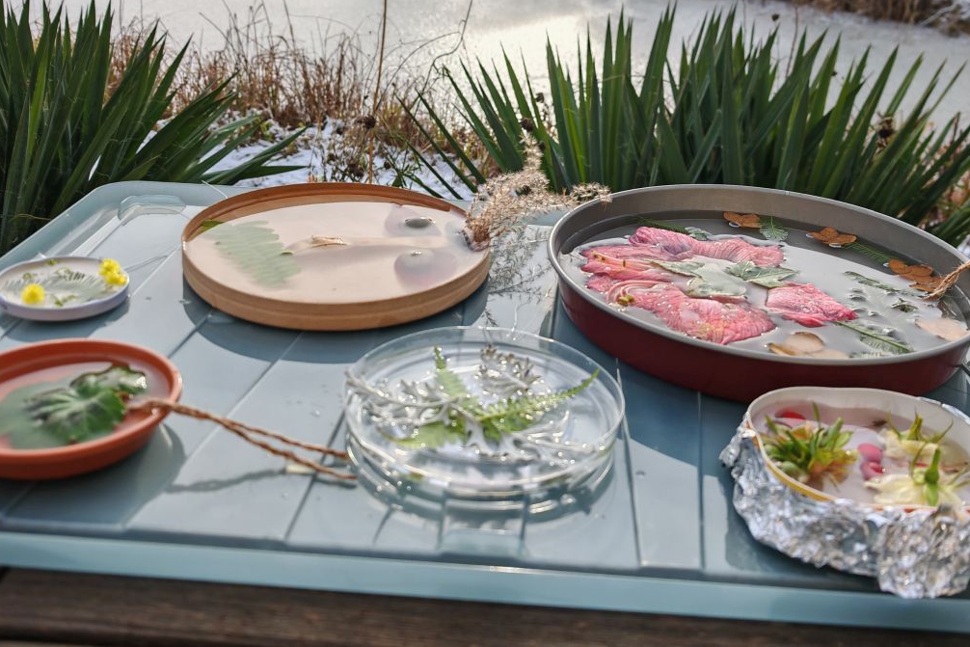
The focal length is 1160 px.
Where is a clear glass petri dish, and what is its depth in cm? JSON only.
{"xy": [483, 412], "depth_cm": 64.0}
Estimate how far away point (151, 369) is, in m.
0.660
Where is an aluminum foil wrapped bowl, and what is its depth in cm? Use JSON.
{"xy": [874, 527], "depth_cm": 54.2}
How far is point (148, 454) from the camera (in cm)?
61.1
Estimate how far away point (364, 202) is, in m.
0.953
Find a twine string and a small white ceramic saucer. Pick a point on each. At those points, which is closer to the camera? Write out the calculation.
Twine string: pixel (253, 437), depth ≈ 62.9 cm
Small white ceramic saucer: pixel (58, 289), depth ≈ 76.5 cm
Compare the depths: 62.9 < 76.5
Closer to the camera: twine string
